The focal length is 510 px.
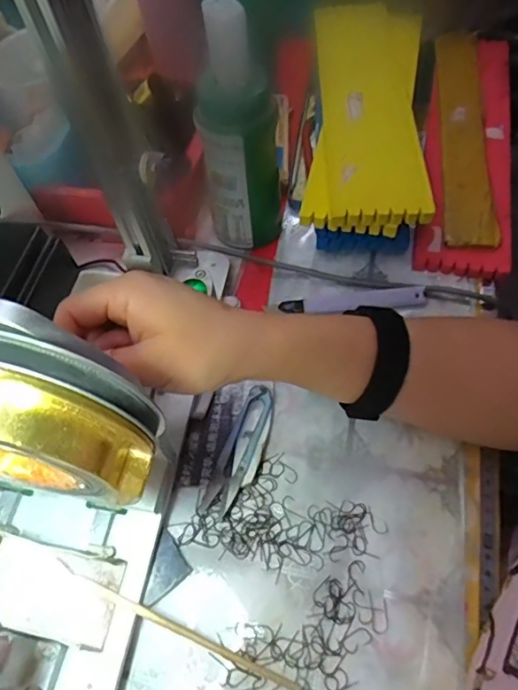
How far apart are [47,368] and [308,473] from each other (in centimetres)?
22.4

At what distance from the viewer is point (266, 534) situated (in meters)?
0.35

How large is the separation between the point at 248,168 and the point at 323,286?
119 millimetres

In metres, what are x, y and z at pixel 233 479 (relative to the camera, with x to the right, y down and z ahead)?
(-0.018, 0.096, 0.362)

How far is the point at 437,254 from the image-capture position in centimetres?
44.5

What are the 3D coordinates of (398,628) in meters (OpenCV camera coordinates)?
(0.086, 0.175, 0.318)

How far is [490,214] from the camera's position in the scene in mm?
447

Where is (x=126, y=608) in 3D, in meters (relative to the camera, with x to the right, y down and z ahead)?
(-0.082, 0.162, 0.314)

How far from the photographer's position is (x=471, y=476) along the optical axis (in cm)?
36.1

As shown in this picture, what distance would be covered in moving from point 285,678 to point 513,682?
4.93 inches

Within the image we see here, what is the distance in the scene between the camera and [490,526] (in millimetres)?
342

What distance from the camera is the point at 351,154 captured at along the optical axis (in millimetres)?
435

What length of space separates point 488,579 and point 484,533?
28mm

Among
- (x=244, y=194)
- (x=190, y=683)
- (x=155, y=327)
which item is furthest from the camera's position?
(x=244, y=194)

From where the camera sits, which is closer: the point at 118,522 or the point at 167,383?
the point at 167,383

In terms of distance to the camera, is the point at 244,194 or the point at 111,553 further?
the point at 244,194

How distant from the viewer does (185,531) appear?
355 mm

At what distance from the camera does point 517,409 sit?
1.064 ft

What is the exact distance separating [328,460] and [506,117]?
0.38 meters

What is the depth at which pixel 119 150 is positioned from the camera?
33.4 cm

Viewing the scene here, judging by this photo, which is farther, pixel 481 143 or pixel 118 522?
pixel 481 143

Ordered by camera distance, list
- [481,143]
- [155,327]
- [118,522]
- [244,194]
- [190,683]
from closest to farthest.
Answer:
[155,327] < [190,683] < [118,522] < [244,194] < [481,143]

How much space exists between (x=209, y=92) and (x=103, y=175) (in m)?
0.10
